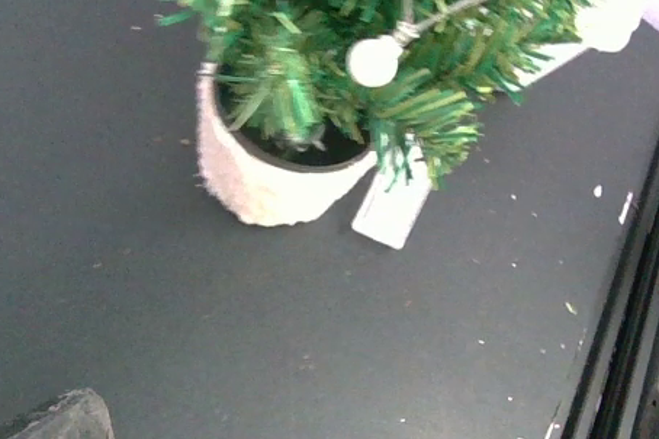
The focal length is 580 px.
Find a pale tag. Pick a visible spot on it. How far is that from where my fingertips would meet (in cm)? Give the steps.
Where the fingertips would meet: pixel (379, 423), depth ≈ 9.6 cm
Pale tag: pixel (392, 205), depth ≈ 38.7 cm
Ahead = object depth - fingertip depth = 38.7 - 9.6 = 29.1 cm
Right of the fingertips ≈ 1.0 cm
Down from the fingertips ≈ -4.6 cm
Straight-line distance = √(ahead² + right² + down²) = √(29.1² + 1.0² + (-4.6)²) = 29.5 cm
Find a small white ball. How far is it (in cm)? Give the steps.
Location: (372, 60)
Opposite edges: (349, 68), (400, 56)
Size in the image = √((400 - 349)² + (68 - 56)²) = 52 px
Real size ≈ 1.7 cm
Depth = focal length · real size / size in the image = 580 · 1.7 / 52 = 19.0 cm
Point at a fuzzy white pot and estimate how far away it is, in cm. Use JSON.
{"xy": [266, 191], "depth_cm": 29.2}
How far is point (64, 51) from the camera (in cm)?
34.6
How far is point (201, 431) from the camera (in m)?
0.273
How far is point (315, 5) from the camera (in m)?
0.199
